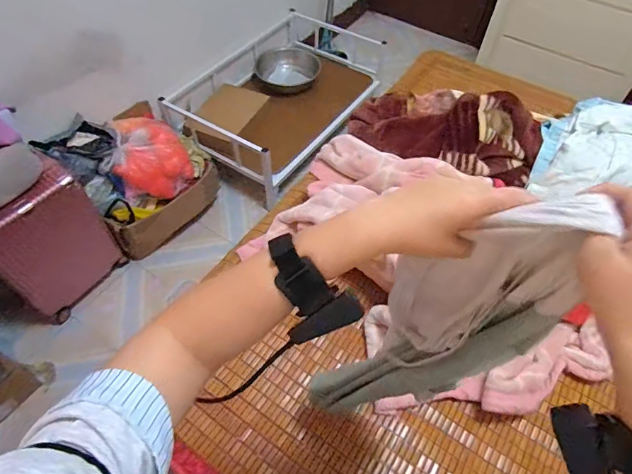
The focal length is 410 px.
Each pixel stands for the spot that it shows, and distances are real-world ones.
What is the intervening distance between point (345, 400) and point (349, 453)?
251mm

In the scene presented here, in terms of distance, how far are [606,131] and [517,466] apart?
0.940 m

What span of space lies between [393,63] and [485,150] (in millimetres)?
1097

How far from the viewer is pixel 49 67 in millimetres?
1262

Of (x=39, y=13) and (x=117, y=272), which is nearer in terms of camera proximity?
(x=39, y=13)

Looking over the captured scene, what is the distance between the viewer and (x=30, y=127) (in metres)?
1.279

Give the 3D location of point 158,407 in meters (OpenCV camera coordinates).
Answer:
(-0.107, 0.115, 0.280)

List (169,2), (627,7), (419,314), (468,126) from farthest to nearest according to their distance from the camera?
1. (627,7)
2. (169,2)
3. (468,126)
4. (419,314)

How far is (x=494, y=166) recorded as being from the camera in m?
1.307

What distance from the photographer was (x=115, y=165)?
1.372m

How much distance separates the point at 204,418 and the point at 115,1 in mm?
1308

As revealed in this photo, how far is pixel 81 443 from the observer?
236 mm

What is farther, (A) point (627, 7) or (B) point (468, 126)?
(A) point (627, 7)

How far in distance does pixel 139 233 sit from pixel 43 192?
412 millimetres

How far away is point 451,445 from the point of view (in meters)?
0.879

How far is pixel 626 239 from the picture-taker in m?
0.294

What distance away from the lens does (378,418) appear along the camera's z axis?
89.6 cm

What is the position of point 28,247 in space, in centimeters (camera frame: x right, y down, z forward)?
(-80.5, 3.1, 116.0)

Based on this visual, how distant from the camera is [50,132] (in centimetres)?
134.2

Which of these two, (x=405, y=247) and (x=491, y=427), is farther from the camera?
(x=491, y=427)

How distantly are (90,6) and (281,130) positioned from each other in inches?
34.43

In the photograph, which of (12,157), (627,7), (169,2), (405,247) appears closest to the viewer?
(405,247)

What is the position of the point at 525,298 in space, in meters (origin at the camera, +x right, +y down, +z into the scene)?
(0.189, 0.055, 0.371)
